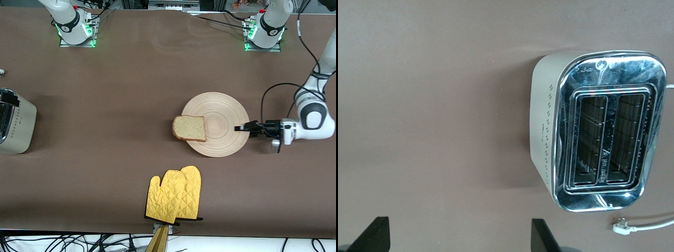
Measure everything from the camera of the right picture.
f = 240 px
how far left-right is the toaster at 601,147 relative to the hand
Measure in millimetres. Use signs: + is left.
-195
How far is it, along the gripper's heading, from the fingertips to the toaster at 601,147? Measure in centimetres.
19.3
